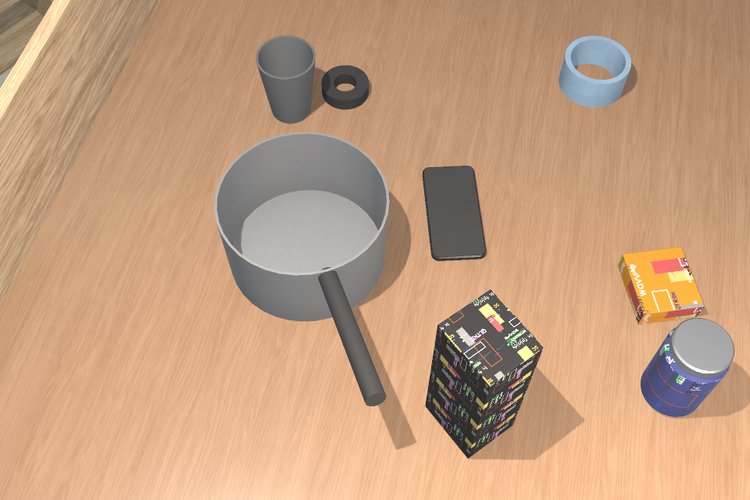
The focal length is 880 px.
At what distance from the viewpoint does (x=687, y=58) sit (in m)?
1.284

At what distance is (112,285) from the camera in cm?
107.4

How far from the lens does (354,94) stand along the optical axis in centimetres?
121.7

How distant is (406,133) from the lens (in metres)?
1.205

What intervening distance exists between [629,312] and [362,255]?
1.117ft

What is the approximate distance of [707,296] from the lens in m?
1.074

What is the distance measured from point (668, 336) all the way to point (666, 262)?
6.37 inches

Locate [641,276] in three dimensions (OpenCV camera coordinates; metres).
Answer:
(0.320, 0.032, 1.055)

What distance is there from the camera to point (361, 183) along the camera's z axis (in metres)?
1.092

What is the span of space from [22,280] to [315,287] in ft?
1.244

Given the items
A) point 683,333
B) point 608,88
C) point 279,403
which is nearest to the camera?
point 683,333

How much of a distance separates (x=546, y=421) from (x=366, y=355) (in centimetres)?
24.4

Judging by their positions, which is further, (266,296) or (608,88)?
(608,88)

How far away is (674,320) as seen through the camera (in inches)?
41.57

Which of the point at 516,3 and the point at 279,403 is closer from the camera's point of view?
the point at 279,403

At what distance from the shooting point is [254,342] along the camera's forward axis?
1035 mm

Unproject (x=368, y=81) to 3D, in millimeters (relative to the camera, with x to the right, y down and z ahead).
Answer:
(-9, -236, 1229)
